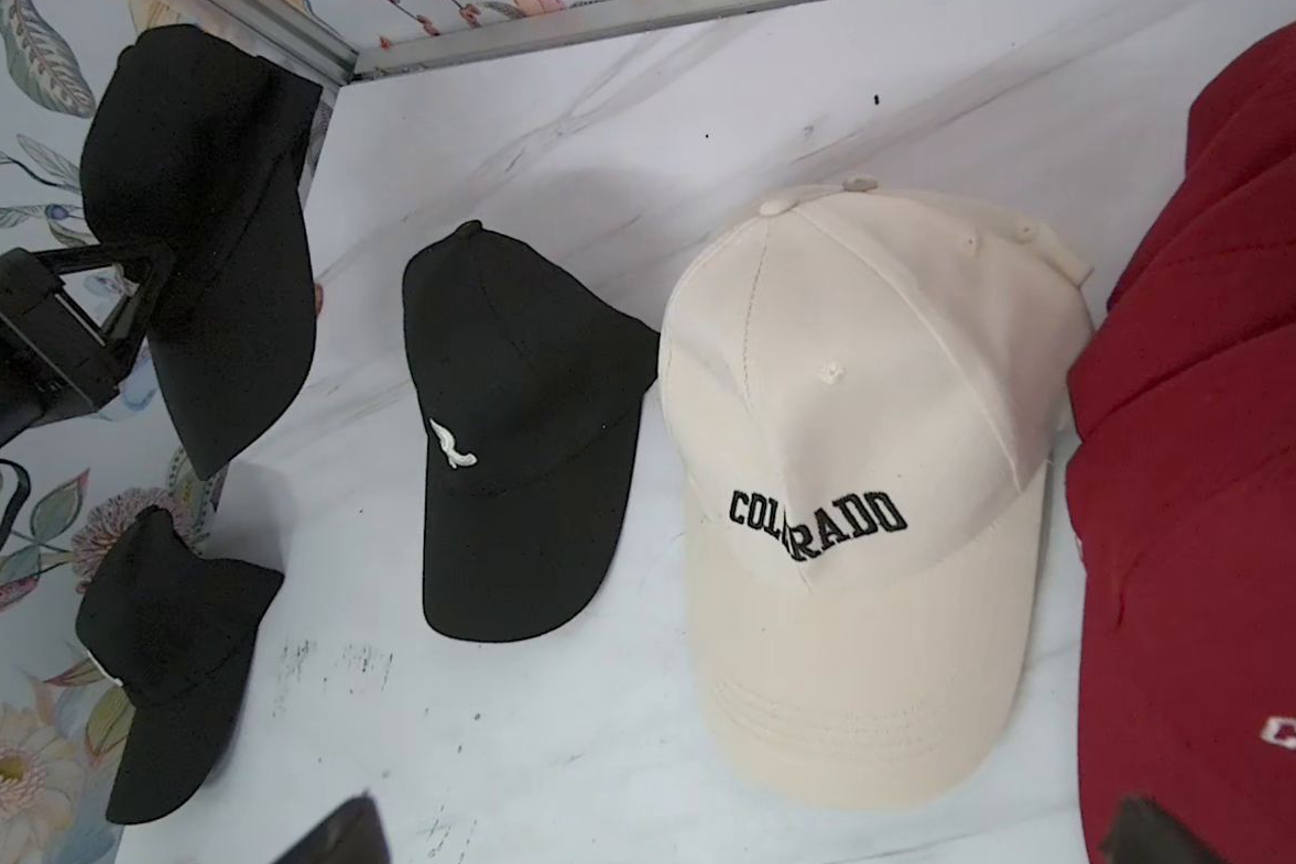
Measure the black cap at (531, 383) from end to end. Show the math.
Real size ~ 19.7 cm
Opposite edges: (527, 246), (541, 633)
Size in pixels = sqrt((541 - 527)**2 + (633 - 246)**2) = 387 px
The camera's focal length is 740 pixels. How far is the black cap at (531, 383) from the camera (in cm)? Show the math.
Distance from the camera = focal length * real size / size in pixels = 740 * 19.7 / 387 = 37.7 cm
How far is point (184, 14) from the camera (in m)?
0.618
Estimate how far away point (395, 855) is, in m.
0.452
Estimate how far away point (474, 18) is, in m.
0.610
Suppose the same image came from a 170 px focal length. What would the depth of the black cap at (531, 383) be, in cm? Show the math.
Distance from the camera = focal length * real size / size in pixels = 170 * 19.7 / 387 = 8.7 cm
